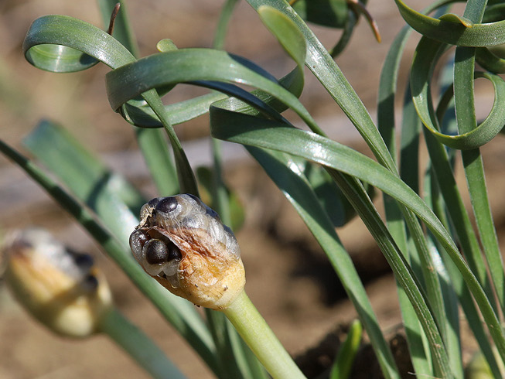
The distance of the green stem at column 283, row 367 from the papery capsule husk at column 189, row 250 is about 2.3cm.
Seen from the camera, the papery capsule husk at column 189, row 250 lies at a depth of 12.7cm.
Looking through the camera, the green stem at column 283, row 367 is about 13.9cm away.
The depth of the surface at column 56, row 56 is 13.3cm.
